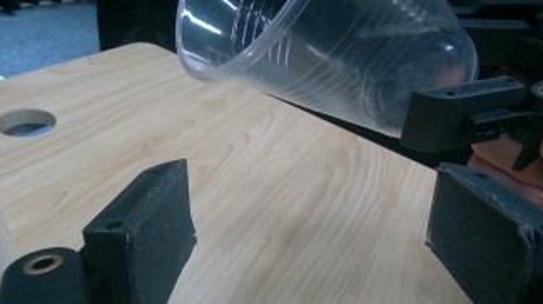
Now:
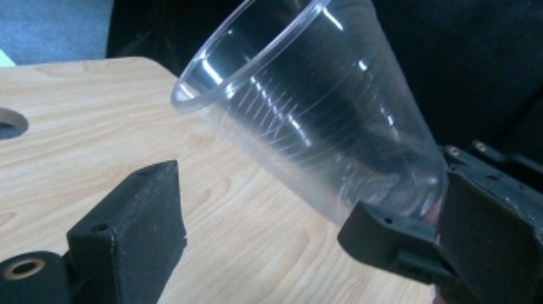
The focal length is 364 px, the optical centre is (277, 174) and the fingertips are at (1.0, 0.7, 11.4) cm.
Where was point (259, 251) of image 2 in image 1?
[286, 192]
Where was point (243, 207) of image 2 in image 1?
[266, 154]
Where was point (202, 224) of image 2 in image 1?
[232, 174]
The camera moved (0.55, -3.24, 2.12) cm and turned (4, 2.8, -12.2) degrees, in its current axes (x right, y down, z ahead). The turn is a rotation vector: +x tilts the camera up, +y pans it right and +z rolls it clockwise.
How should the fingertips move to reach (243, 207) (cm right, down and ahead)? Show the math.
Match in image 1: (266, 154)
Lens distortion: small
Corrected for the turn = (266, 154) rotated by (-4, -2.8, 12.2) degrees = (250, 175)
Disparity in y = 175 - 207 = -32 px
Pixels from centre = 175 - 174 = 1 px
Depth = (focal length · move down - pixels from centre · move ahead) / disparity = (364 · (-3.24) - 1 · 2.12) / (-32) = (-1179.36 - 2.12) / (-32) = -1181.48 / (-32) = 36.9 cm
Right of the camera = (x - centre x) · depth / focal length = (243 - 277) · 36.9 / 364 = -3.4 cm
Down from the camera = (y - centre y) · depth / focal length = (207 - 174) · 36.9 / 364 = 3.3 cm
Offset = (right, down, depth) - fingertips = (-3.4, 3.3, 36.9) - (1.0, 0.7, 11.4) = (-4.4, 2.6, 25.5) cm
If I closed now, would that point be between the fingertips? no
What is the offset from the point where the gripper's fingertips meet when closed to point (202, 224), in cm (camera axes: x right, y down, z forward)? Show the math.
Match in image 1: (232, 174)
Lens distortion: small
Corrected for the turn = (232, 174) rotated by (-4, -2.8, 12.2) degrees = (212, 188)
Disparity in y = 188 - 224 = -36 px
Pixels from centre = 188 - 174 = 14 px
Depth = (focal length · move down - pixels from centre · move ahead) / disparity = (364 · (-3.24) - 14 · 2.12) / (-36) = (-1179.36 - 29.68) / (-36) = -1209.04 / (-36) = 33.6 cm
Right of the camera = (x - centre x) · depth / focal length = (202 - 277) · 33.6 / 364 = -6.9 cm
Down from the camera = (y - centre y) · depth / focal length = (224 - 174) · 33.6 / 364 = 4.6 cm
Offset = (right, down, depth) - fingertips = (-6.9, 4.6, 33.6) - (1.0, 0.7, 11.4) = (-7.9, 3.9, 22.2) cm
If I closed now, would that point be between the fingertips? no
